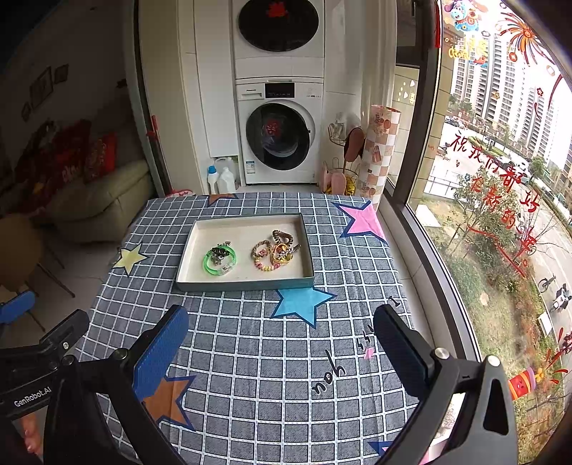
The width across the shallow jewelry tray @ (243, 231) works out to 12.0 inches.
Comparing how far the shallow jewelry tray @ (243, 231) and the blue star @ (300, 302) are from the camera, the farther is the shallow jewelry tray.
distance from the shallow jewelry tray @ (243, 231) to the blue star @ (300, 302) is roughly 9.9 inches
